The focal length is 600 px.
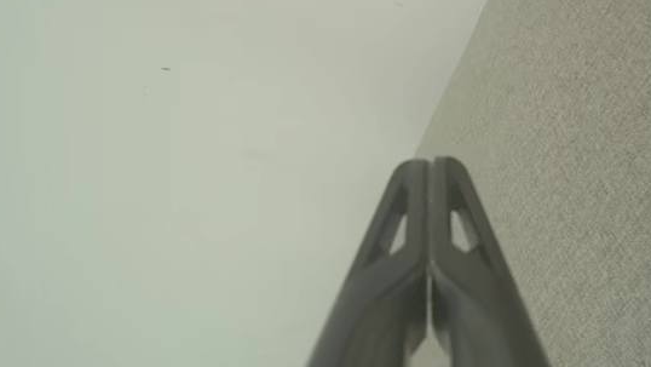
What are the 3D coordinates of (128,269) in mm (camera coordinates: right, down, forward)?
(-247, 109, 842)

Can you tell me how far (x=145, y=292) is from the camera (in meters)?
0.862

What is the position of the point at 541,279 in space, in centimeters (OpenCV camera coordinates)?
(9.7, 4.4, 26.0)

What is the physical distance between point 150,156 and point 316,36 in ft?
0.809

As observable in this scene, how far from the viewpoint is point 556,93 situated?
0.298 meters

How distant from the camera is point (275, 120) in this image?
0.693 metres

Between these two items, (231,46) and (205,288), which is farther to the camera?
(205,288)

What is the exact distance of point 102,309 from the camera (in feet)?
2.905

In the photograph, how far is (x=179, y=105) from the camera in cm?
69.6

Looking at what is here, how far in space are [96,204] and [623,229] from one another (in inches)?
27.13

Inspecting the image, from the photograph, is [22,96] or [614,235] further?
[22,96]

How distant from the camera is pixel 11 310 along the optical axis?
89.8cm

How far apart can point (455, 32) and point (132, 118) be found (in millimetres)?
367

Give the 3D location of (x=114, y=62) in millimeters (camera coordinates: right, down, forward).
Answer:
(-215, -128, 675)

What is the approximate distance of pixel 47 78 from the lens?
694mm

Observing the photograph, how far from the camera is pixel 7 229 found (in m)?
0.820

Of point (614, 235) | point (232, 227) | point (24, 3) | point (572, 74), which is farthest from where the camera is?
point (232, 227)

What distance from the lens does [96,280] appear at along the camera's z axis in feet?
2.808

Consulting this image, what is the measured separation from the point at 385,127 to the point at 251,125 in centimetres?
15.0

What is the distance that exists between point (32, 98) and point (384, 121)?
376 mm

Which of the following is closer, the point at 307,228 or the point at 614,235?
the point at 614,235

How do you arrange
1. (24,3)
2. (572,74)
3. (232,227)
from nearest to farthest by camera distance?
(572,74), (24,3), (232,227)

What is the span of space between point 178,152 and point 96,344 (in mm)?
357
